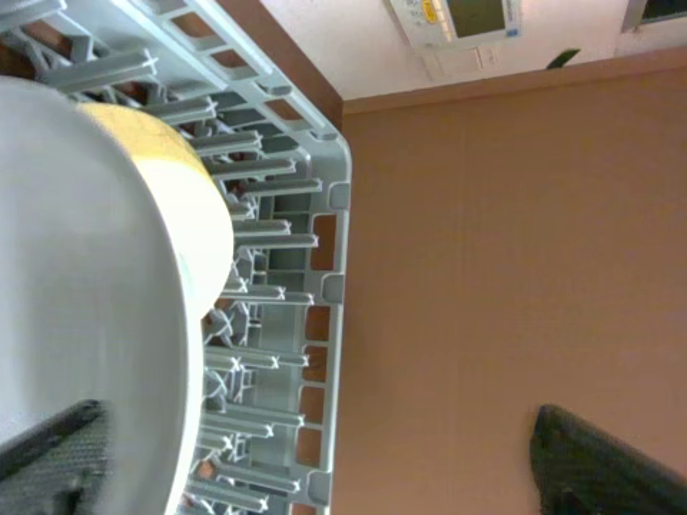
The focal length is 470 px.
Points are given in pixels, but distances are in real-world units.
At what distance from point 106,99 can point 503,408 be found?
54.1cm

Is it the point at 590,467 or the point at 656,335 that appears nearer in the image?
the point at 590,467

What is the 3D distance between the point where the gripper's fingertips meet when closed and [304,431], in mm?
384

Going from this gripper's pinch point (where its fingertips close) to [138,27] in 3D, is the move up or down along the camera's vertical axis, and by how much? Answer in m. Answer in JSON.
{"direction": "up", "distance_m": 0.180}

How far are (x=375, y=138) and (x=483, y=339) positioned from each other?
338 millimetres

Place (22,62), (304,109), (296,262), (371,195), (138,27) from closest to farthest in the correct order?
(22,62) → (138,27) → (304,109) → (296,262) → (371,195)

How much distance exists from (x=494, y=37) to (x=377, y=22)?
0.464 ft

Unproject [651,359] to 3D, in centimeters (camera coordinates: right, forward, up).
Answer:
(34.8, 54.3, -11.6)

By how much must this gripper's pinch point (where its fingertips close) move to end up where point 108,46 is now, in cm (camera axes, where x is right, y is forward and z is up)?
(-15.0, 20.2, 17.5)

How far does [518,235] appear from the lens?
0.619m

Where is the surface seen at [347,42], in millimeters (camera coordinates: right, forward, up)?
(4, 582, 270)

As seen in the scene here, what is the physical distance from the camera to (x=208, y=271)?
21.1cm

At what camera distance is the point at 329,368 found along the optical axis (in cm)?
45.0

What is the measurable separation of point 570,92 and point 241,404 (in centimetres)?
57.5

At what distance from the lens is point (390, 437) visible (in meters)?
0.623

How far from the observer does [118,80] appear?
10.42 inches

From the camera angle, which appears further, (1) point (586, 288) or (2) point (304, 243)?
(1) point (586, 288)

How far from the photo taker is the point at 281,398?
1.548 ft

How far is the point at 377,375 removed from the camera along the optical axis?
646 millimetres

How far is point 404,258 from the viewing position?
66.6 cm

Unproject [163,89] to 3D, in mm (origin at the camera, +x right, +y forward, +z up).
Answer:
(-139, 350, 130)

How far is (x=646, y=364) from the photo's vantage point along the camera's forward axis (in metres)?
0.544

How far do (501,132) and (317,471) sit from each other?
1.637 feet

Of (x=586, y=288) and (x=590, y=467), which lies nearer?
(x=590, y=467)

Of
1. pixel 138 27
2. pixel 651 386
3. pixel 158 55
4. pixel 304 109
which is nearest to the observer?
pixel 138 27

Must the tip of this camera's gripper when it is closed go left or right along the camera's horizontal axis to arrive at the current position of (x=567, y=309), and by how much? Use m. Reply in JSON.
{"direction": "right", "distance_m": 0.279}

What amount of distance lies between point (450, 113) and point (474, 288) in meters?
0.259
